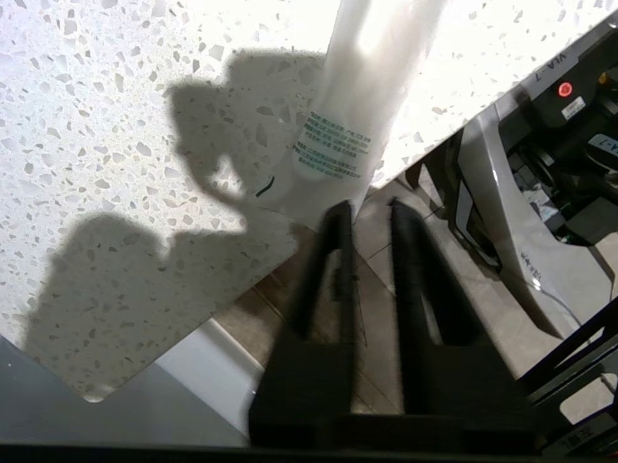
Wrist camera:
Range to the counter @ (85,192)? Answer: 16 cm
Of the spot at pixel (604,202) and the toothbrush pack @ (350,116), which sits deeper in the scene? Answer: the spot at pixel (604,202)
Which of the spot at pixel (604,38) and the spot at pixel (432,104) is at the front, depth-wise? Answer: the spot at pixel (432,104)
Is the spot at pixel (115,41) located more distant from the camera compared to the spot at pixel (567,261)? Answer: no
How far away from the viewer does the spot at pixel (572,143) sit? Answer: 77 cm
